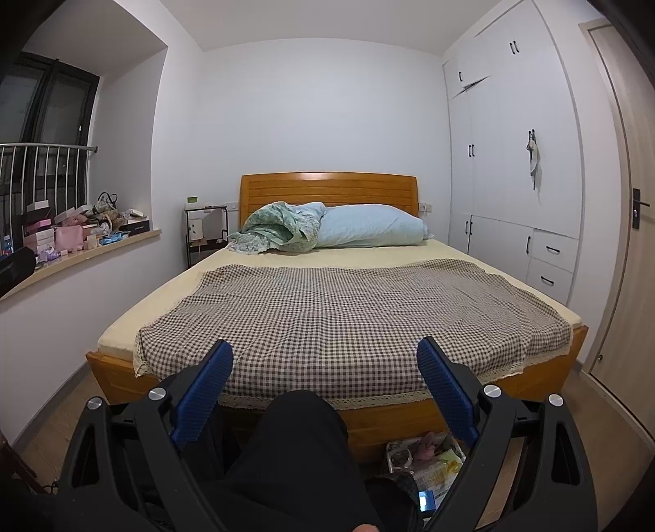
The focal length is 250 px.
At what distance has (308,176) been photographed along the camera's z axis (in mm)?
2316

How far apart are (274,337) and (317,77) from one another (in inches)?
103.87

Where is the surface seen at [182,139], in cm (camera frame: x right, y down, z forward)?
(-139.3, -127.9, 192.0)

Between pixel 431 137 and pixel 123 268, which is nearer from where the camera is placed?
pixel 123 268

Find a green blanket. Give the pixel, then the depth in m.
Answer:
[278, 229], 1.577 m

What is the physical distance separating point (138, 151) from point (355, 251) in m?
1.933

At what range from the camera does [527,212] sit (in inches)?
52.73

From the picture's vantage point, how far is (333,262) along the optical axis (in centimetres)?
141.2

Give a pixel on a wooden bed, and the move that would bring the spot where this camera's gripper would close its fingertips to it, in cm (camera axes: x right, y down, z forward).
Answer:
(123,377), offset (-56.1, 25.6, 35.5)

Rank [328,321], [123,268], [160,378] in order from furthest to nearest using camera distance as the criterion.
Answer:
[123,268], [328,321], [160,378]

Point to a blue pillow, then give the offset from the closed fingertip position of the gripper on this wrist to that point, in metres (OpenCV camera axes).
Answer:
(369,231), offset (0.307, -0.319, 1.645)

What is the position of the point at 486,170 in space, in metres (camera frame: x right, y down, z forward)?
(1.423, -0.898, 1.777)

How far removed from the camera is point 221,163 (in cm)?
225.3

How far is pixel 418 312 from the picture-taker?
2.540ft

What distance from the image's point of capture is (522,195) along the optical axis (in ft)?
4.492

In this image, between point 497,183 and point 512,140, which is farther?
point 497,183

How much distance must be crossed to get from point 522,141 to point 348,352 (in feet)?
6.229

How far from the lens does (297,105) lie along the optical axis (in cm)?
215.8

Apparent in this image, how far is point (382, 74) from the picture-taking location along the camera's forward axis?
82.28 inches

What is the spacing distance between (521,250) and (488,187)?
2.236 ft
